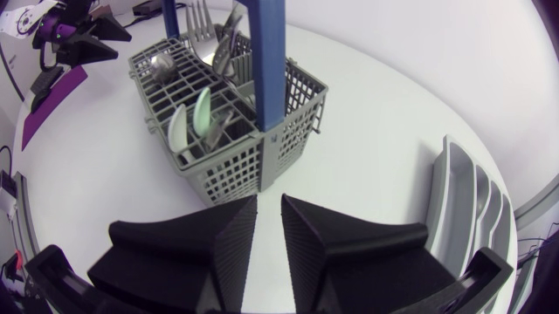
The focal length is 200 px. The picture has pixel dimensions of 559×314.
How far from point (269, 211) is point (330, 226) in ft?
0.59

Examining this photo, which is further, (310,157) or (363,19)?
(363,19)

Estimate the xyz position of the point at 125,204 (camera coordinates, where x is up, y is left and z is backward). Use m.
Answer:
(-0.078, 0.199, -0.208)

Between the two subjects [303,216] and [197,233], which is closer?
[197,233]

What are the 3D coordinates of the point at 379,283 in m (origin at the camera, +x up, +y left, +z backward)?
(-0.030, -0.024, -0.031)

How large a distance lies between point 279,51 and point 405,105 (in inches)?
15.09

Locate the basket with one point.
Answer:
(228,131)

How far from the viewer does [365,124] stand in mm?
319

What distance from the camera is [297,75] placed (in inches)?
8.12

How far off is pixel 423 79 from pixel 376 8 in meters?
0.25

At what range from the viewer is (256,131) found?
15.9cm

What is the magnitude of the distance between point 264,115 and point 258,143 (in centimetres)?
2.5

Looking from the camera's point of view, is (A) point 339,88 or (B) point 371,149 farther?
(A) point 339,88

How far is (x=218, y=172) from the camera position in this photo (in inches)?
6.02

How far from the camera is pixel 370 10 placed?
396 millimetres

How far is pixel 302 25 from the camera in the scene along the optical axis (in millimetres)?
551

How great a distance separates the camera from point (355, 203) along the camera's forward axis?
236 mm

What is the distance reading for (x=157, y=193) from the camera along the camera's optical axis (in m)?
0.23
